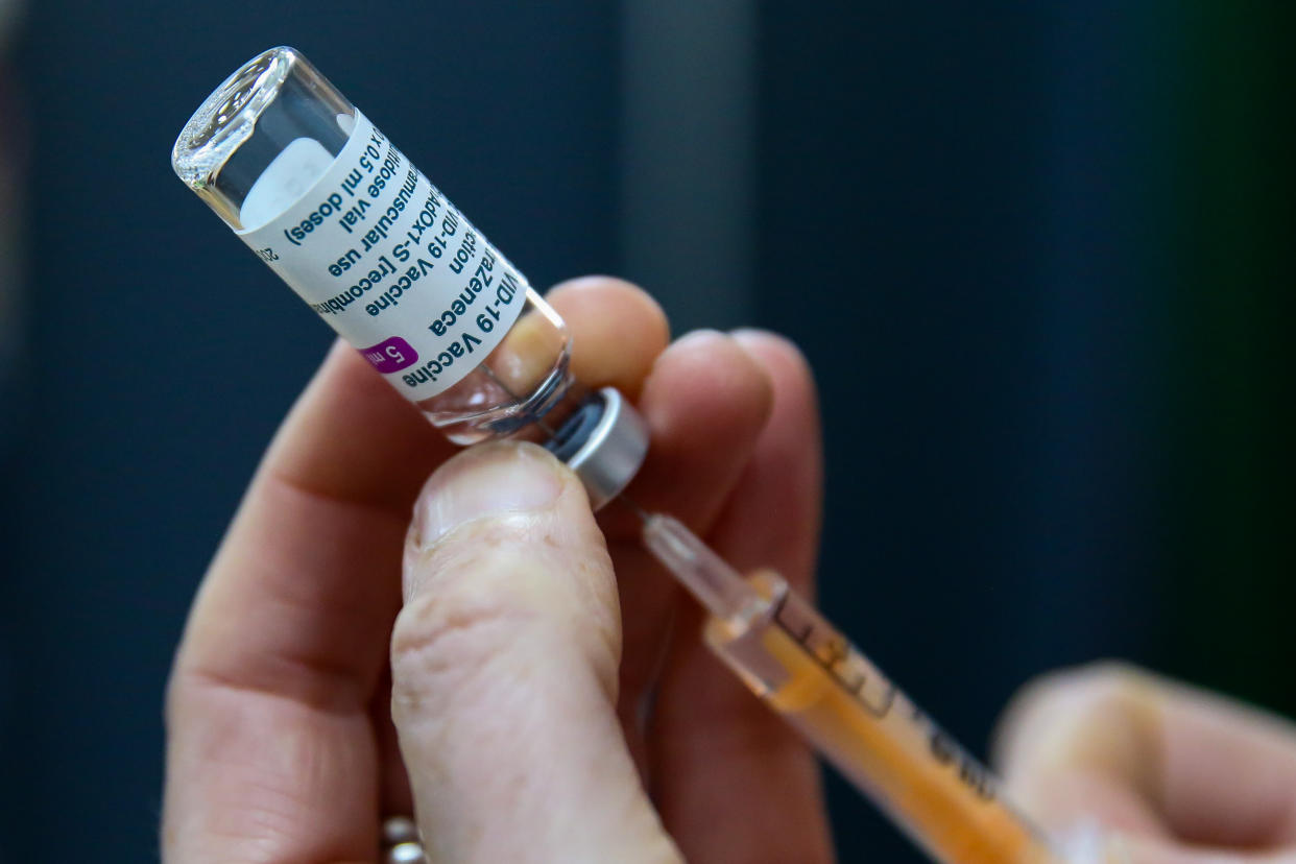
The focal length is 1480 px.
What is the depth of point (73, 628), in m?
0.222
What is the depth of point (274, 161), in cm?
13.4
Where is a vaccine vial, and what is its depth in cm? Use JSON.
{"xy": [397, 266], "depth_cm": 13.6}
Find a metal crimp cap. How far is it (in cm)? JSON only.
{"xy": [608, 447], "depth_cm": 15.6}
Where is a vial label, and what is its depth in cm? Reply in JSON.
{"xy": [384, 259], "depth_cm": 13.5}
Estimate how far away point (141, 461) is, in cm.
21.6
